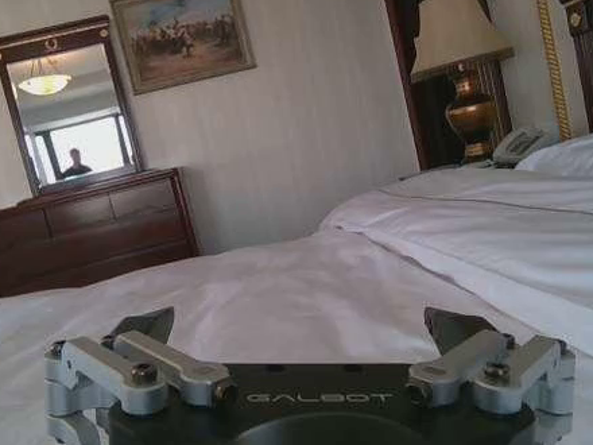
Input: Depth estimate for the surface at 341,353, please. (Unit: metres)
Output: 0.624 metres.
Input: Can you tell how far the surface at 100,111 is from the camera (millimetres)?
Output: 3171 millimetres.
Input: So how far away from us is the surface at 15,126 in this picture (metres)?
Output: 3.071 metres.
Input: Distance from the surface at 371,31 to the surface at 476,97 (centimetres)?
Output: 144.3 centimetres.
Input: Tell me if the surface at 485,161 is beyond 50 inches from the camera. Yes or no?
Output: Yes.
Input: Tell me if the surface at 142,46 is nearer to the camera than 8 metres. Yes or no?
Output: Yes.
